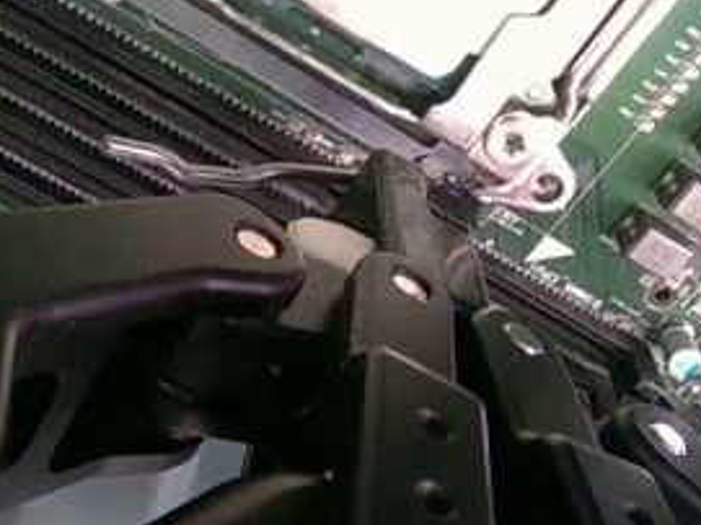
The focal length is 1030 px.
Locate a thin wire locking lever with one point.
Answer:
[187, 169]

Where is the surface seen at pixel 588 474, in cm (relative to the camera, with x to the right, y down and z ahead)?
(2.3, 2.0, 9.9)

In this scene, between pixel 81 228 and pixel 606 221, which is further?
pixel 606 221

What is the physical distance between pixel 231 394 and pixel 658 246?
3.79 inches

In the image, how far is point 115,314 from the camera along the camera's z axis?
0.096 metres

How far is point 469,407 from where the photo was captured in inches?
3.91

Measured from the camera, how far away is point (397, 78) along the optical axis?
16.8 cm

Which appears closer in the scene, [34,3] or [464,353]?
[464,353]

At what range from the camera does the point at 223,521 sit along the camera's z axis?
0.081 m

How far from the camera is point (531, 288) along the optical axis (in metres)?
0.190

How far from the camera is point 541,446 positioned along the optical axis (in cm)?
10.4

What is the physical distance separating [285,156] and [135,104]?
0.027 meters

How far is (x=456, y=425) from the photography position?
0.095m

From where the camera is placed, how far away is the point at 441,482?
0.086m

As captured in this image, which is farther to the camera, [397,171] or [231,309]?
[397,171]

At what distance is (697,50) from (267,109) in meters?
0.071

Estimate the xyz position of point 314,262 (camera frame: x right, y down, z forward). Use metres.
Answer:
(-0.004, 0.000, 0.125)
